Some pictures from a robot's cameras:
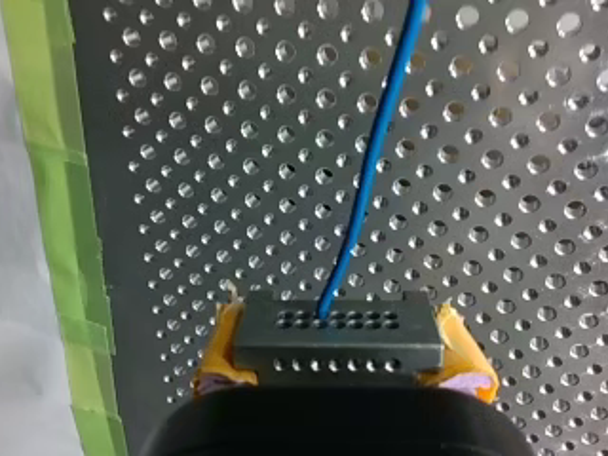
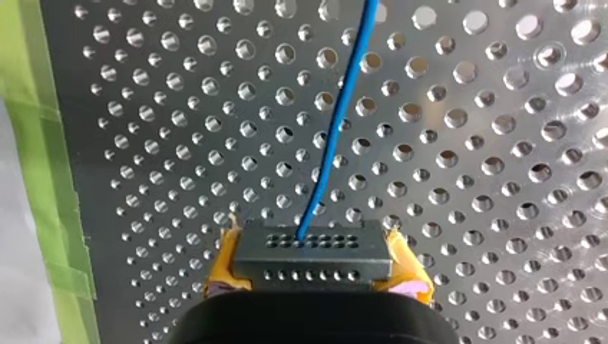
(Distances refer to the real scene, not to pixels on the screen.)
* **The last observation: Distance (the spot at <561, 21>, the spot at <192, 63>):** 16cm
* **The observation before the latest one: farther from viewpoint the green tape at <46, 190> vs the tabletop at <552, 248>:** the green tape
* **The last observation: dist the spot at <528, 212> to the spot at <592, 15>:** 9cm
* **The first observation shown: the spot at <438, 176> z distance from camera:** 27cm
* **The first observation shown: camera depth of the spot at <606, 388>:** 30cm
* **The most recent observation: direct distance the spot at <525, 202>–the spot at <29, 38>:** 27cm
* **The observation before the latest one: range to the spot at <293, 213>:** 31cm
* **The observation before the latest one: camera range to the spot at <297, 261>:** 32cm
